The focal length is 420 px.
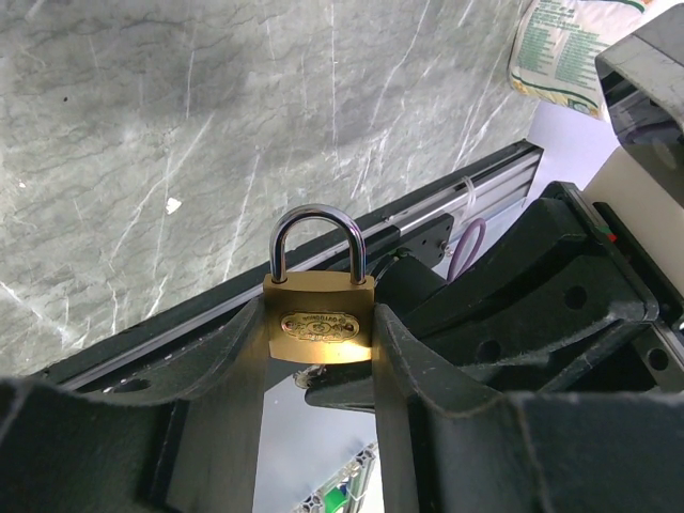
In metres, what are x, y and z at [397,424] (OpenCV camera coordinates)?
(0.011, 0.033, 0.082)

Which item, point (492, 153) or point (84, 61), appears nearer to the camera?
point (84, 61)

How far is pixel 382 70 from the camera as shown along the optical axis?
282mm

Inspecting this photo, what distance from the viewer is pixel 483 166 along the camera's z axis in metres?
0.469

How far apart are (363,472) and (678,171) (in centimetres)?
77.9

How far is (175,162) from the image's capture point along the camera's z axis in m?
0.219

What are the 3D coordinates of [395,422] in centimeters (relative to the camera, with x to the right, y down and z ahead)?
(1.1, 3.3, 8.4)

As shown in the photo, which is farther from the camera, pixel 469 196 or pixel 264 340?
pixel 469 196

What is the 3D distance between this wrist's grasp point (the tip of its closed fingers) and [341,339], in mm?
13

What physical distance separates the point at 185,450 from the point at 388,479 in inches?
2.06

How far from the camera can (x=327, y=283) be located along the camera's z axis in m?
0.137

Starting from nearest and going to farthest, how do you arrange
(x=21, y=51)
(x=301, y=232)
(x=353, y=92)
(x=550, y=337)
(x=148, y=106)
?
1. (x=550, y=337)
2. (x=21, y=51)
3. (x=148, y=106)
4. (x=353, y=92)
5. (x=301, y=232)

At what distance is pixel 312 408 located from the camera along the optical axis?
0.500m

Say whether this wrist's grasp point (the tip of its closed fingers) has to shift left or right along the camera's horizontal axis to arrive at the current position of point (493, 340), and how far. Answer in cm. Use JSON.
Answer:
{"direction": "right", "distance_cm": 5.8}

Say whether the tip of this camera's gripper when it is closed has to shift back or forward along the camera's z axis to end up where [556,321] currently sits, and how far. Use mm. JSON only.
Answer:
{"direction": "back", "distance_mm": 22}

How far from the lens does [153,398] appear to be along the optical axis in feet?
0.220

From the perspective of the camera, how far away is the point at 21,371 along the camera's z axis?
0.224 m

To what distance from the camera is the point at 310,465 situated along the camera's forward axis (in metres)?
0.611

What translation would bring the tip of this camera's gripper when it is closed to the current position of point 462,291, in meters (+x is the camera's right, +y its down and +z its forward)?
(0.052, -0.006, 0.008)

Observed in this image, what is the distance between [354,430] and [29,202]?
585 millimetres

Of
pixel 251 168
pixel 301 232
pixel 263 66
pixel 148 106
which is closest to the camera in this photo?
pixel 148 106

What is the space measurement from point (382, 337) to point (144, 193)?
0.542 feet

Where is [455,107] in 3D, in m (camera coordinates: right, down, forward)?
(0.101, -0.133, 0.366)

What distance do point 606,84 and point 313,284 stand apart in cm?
10.7

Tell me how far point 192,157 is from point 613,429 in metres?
0.227

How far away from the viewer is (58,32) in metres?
0.159
